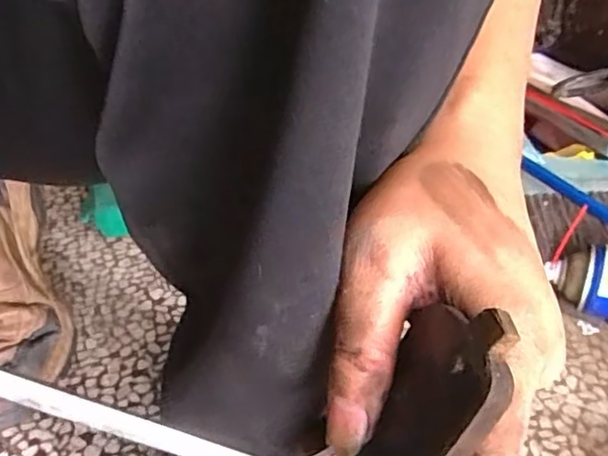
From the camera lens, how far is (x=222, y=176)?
9.49 inches

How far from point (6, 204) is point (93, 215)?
16.5cm

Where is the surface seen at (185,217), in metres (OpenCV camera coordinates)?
(-0.050, -0.003, 0.267)

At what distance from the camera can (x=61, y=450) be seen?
48.0 cm

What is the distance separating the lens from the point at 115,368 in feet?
1.787

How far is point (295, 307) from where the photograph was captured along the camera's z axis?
18.6cm

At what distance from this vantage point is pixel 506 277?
17.7 cm

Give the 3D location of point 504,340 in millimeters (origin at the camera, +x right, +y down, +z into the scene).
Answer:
(52, 30, 153)

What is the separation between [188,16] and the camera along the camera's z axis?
169mm

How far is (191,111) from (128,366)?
39.3 centimetres

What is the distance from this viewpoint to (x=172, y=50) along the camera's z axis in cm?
18.0

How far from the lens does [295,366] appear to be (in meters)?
0.205

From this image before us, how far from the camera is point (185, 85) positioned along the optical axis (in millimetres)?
195

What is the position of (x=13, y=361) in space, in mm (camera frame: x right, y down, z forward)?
(-236, 112, 506)

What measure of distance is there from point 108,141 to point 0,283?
342mm

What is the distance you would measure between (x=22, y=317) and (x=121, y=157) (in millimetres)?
346
